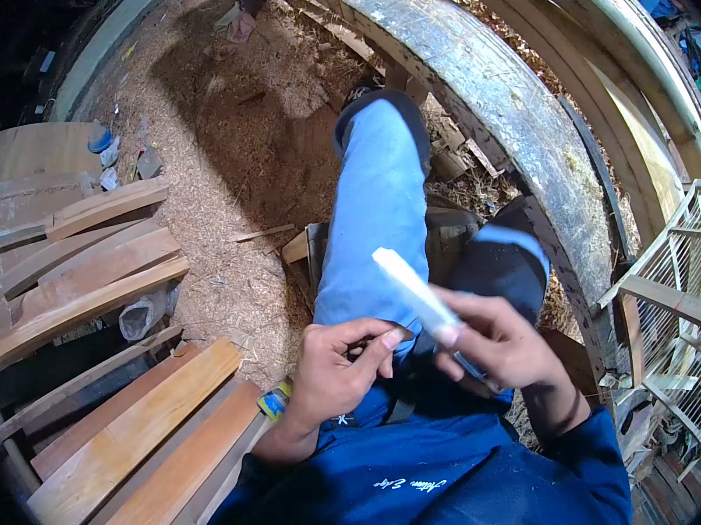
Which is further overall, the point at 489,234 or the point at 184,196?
the point at 184,196

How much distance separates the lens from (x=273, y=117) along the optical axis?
83.5 cm

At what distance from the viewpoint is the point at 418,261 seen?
0.355 m

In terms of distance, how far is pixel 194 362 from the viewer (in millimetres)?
731

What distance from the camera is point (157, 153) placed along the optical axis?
94.5 cm

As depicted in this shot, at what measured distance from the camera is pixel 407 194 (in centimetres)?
32.0

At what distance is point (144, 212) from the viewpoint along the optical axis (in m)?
0.933

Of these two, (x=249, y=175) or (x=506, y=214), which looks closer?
(x=506, y=214)

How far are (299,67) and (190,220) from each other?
0.708 m

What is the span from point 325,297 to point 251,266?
0.594m

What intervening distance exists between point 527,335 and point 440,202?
2.048 ft

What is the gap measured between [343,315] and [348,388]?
0.438 ft

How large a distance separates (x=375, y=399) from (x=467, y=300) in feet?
0.612

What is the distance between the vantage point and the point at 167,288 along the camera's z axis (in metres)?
0.882

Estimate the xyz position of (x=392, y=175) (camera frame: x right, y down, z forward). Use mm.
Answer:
(51, -105, 313)

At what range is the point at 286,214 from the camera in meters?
0.882

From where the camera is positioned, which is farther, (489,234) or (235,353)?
(235,353)

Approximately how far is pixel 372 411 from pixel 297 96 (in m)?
0.984

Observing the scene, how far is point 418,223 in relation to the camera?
1.108 ft

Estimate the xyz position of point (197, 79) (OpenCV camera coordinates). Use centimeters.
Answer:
(-75.4, -88.2, 91.5)

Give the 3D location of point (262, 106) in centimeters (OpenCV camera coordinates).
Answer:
(-34.1, -58.8, 85.6)
